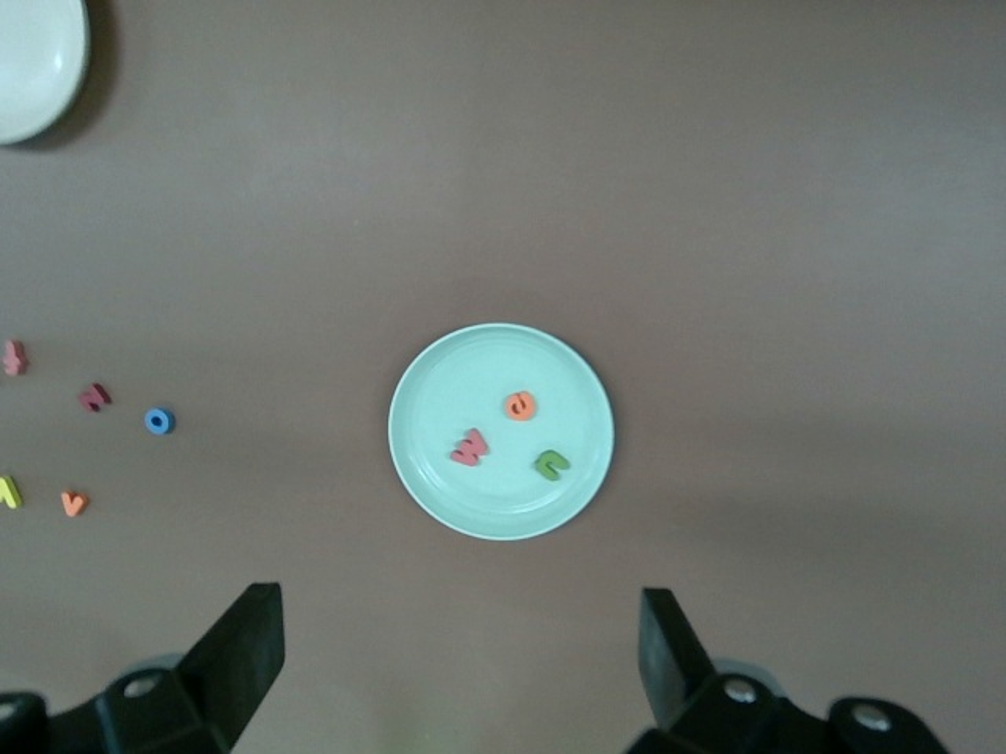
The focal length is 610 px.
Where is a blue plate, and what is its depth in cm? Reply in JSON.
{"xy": [500, 490], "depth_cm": 56.4}
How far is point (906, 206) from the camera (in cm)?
48.2
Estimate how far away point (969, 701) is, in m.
0.554
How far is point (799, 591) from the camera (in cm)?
55.4
